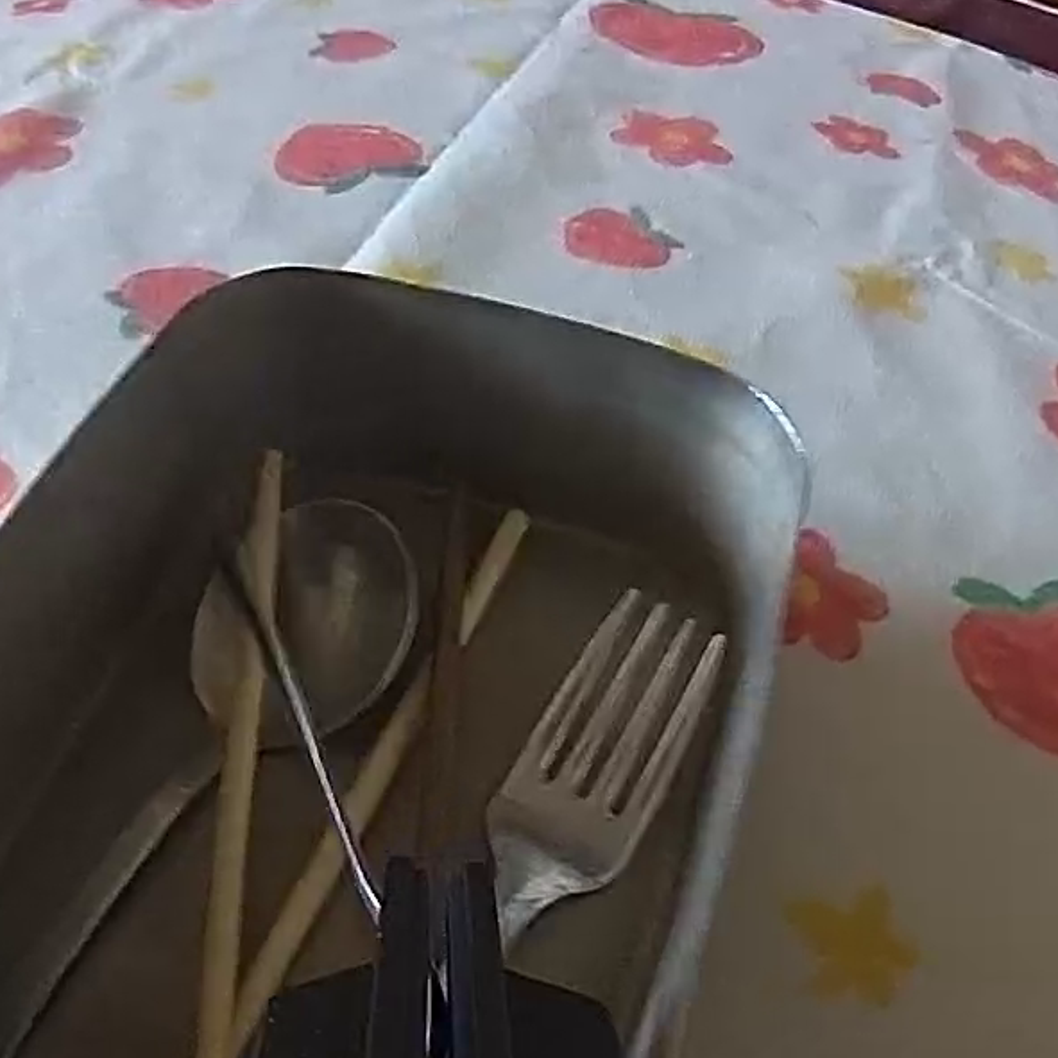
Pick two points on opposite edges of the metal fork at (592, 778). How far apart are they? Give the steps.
True size ≈ 2.7 cm
Opposite edges: (526, 741), (654, 813)
Size in the image = √((654 − 526)² + (813 − 741)²) = 147 px
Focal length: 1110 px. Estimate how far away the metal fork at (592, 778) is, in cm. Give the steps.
Distance = focal length × true size / size in the image = 1110 × 2.7 / 147 = 20.4 cm
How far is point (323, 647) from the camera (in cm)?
21.0
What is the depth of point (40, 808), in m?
0.196
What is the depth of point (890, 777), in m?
0.206
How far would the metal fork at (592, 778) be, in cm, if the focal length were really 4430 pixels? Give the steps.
Distance = focal length × true size / size in the image = 4430 × 2.7 / 147 = 81.4 cm
